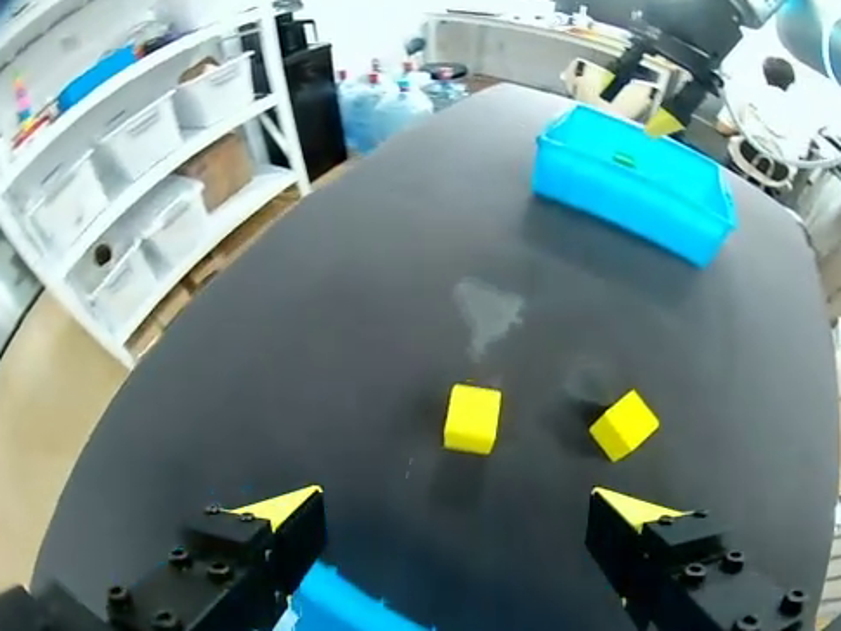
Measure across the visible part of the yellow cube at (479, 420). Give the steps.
Physical size: about 3.1 cm
Endpoints: (446, 416), (498, 423)
Size in pixels = sqrt((498 - 446)^2 + (423 - 416)^2) = 52 px
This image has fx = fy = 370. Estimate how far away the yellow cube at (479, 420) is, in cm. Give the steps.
Distance = focal length * physical size / size in pixels = 370 * 3.1 / 52 = 22.1 cm
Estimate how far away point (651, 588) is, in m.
0.063
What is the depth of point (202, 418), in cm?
22.9
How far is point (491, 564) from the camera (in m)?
0.194
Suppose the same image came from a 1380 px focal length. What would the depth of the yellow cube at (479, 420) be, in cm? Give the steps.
Distance = focal length * physical size / size in pixels = 1380 * 3.1 / 52 = 82.3 cm
